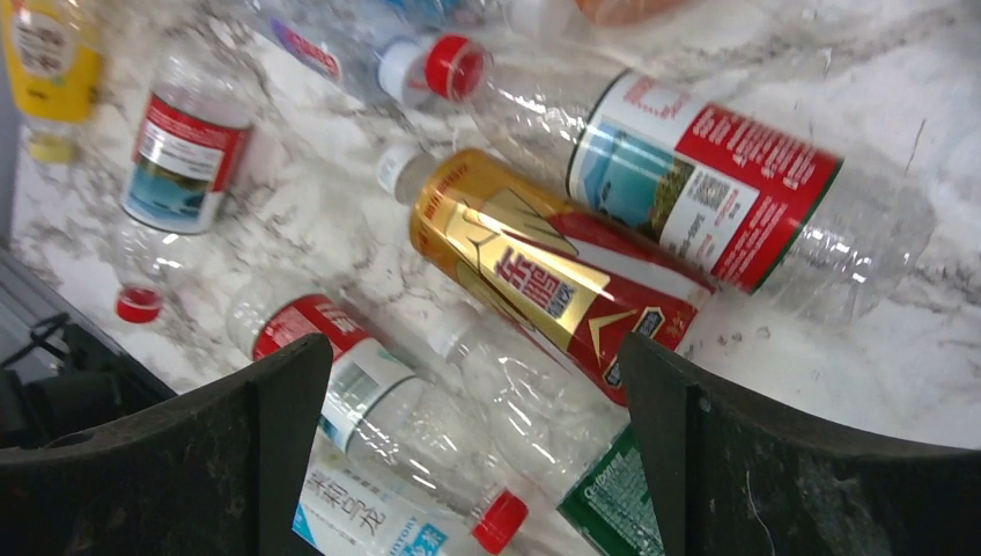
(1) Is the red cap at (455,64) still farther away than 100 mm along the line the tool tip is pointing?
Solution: Yes
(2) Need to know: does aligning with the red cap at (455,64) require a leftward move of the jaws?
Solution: Yes
